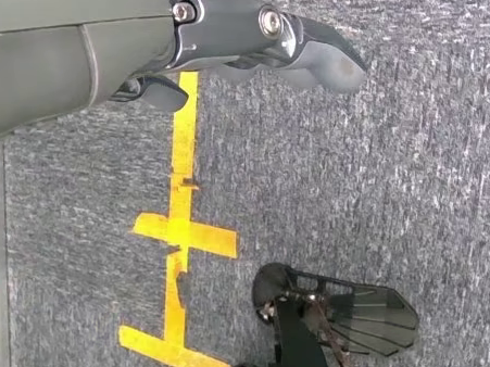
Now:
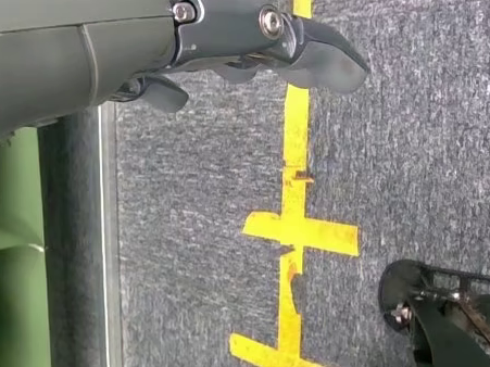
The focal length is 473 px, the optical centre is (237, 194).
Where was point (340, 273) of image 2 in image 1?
[220, 272]
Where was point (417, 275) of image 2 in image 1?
[284, 276]
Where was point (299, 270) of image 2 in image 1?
[184, 269]
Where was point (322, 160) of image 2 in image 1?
[206, 170]
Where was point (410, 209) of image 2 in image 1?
[280, 219]
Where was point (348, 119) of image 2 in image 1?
[230, 135]
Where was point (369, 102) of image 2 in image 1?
[249, 122]
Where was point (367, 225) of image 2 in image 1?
[245, 231]
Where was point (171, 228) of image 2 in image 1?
[61, 223]
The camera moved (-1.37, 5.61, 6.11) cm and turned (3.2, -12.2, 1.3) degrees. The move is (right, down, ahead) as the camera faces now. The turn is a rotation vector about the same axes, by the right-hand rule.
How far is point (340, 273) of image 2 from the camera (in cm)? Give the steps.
In image 1: (220, 272)
Lens distortion: small
Corrected for the turn = (220, 272) rotated by (-3.2, 12.2, -1.3) degrees = (324, 300)
Disparity in y = 300 - 273 = 27 px
Pixels from centre = 300 - 194 = 106 px
Depth = (focal length * move down - pixels from centre * move ahead) / disparity = (473 * 5.61 - 106 * 6.11) / 27 = (2653.53 - 647.66) / 27 = 2005.87 / 27 = 74.3 cm
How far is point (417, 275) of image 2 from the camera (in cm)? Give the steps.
In image 1: (284, 276)
Lens distortion: small
Corrected for the turn = (284, 276) rotated by (-3.2, 12.2, -1.3) degrees = (393, 306)
Disparity in y = 306 - 275 = 31 px
Pixels from centre = 306 - 194 = 112 px
Depth = (focal length * move down - pixels from centre * move ahead) / disparity = (473 * 5.61 - 112 * 6.11) / 31 = (2653.53 - 684.32) / 31 = 1969.21 / 31 = 63.5 cm
